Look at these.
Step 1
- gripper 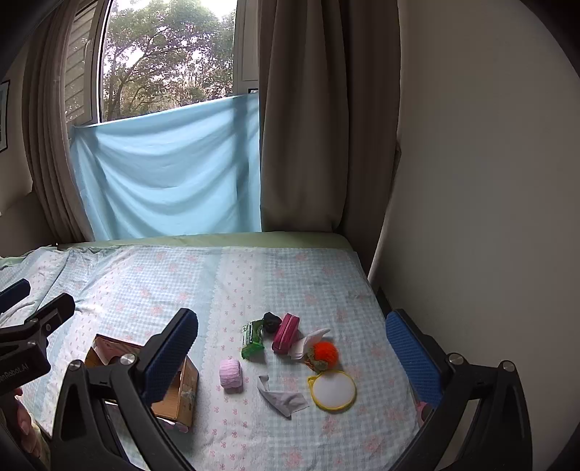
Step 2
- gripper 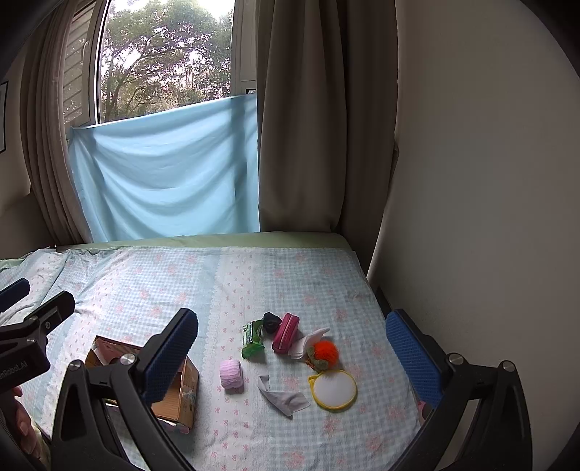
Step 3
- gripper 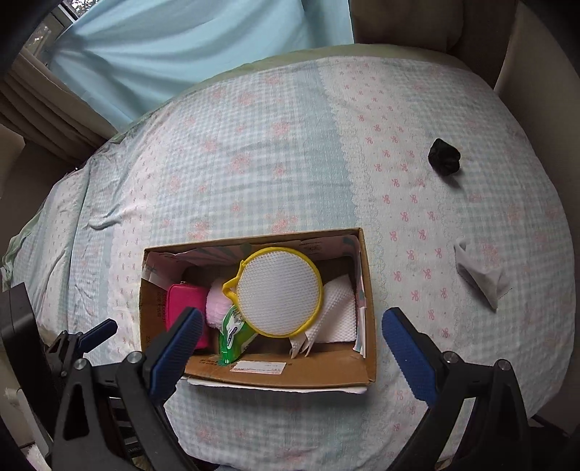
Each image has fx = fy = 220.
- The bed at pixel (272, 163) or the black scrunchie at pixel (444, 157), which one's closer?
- The black scrunchie
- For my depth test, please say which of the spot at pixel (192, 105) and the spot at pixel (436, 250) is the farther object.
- The spot at pixel (192, 105)
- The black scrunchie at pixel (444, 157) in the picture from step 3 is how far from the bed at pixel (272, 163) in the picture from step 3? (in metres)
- About 0.312 m
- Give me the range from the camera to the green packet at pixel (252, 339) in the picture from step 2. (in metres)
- About 0.531 m
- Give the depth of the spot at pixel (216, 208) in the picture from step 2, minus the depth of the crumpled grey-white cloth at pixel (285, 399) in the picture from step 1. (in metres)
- 0.751 m
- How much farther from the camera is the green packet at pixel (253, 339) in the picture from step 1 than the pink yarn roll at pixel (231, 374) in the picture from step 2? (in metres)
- 0.078 m
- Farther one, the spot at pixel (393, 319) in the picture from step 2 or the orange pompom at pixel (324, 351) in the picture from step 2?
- The orange pompom at pixel (324, 351) in the picture from step 2
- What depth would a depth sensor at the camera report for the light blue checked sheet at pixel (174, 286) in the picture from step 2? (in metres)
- About 0.732 m
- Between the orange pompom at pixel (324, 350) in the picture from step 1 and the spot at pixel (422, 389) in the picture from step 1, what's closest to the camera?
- The spot at pixel (422, 389) in the picture from step 1
